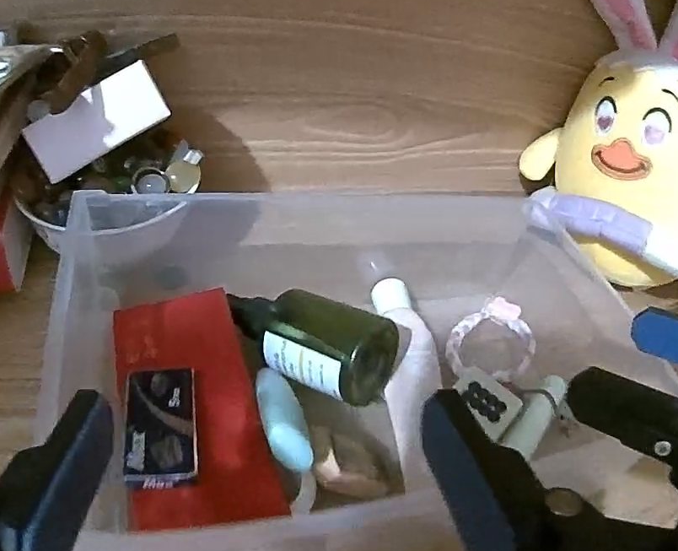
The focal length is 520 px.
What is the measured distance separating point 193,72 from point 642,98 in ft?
1.02

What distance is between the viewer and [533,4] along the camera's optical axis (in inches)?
13.33

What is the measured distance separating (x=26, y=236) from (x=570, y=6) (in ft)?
1.40

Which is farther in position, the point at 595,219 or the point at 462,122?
the point at 462,122

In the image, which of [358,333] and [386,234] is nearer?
[358,333]

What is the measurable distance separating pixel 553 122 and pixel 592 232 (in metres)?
0.14

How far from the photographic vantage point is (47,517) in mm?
69

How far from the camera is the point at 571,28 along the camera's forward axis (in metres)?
0.36

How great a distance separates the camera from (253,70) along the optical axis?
314mm

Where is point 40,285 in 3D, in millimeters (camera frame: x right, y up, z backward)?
(-171, -7, -264)

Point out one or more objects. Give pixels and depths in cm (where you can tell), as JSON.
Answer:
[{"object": "red packet", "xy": [218, 393], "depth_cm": 20.0}, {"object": "pale blue tube", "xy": [282, 418], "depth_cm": 18.5}, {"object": "dark green bottle", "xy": [337, 352], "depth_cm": 21.0}, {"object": "small dark box", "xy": [161, 429], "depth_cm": 17.7}, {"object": "clear plastic bin", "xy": [438, 213]}]

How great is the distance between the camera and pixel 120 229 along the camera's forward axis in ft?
0.75

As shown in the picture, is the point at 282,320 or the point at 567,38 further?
the point at 567,38

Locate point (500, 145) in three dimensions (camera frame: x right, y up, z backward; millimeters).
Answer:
(140, 109, -419)

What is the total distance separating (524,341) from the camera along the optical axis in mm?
295

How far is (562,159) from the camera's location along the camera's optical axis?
38.2 centimetres

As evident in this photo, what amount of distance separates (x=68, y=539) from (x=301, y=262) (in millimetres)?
208

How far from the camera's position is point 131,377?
19.1 cm
